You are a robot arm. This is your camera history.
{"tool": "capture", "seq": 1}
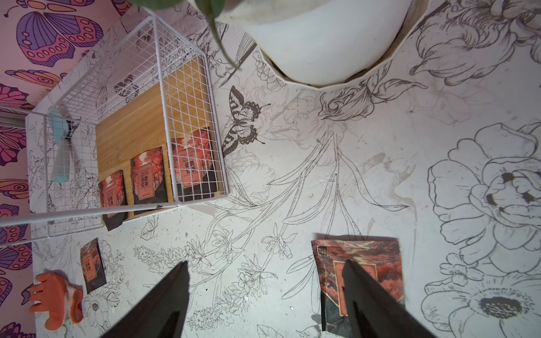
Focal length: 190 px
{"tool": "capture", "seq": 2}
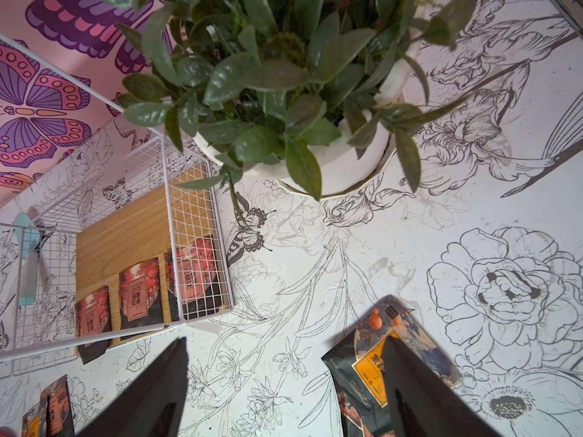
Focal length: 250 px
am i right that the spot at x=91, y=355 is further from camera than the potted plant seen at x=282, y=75 Yes
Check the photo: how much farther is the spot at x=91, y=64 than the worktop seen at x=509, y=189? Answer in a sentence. The camera's distance to the spot at x=91, y=64 is greater than its distance to the worktop seen at x=509, y=189 by 6.9 in.
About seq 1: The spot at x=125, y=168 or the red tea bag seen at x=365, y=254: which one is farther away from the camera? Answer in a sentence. As for the spot at x=125, y=168 and the red tea bag seen at x=365, y=254, the farther away is the spot at x=125, y=168.
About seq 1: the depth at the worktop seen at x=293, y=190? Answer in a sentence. The camera sees the worktop seen at x=293, y=190 at a depth of 8.5 in.
